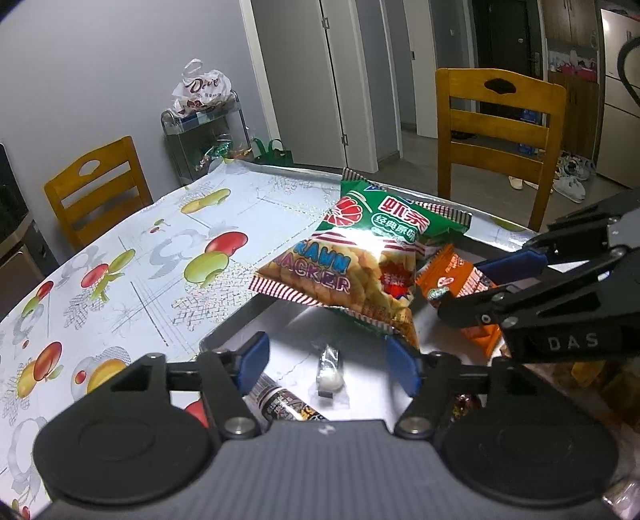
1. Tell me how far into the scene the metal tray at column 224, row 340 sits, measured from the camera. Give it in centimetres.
18.3
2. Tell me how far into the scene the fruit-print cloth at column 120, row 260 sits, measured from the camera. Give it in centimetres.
35.6
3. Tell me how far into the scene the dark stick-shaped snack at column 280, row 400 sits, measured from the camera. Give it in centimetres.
15.0
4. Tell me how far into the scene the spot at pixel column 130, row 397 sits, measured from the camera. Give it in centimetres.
5.9
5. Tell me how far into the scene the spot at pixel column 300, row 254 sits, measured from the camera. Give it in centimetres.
17.2
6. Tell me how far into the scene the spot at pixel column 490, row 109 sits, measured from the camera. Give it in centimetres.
265.3
